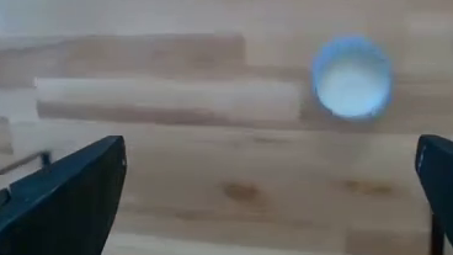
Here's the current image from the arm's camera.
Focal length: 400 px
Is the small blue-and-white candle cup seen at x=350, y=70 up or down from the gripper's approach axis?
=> Down.
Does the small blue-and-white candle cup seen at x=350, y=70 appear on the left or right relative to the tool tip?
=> Right.
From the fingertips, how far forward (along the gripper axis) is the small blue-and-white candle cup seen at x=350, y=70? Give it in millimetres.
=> ~205 mm.
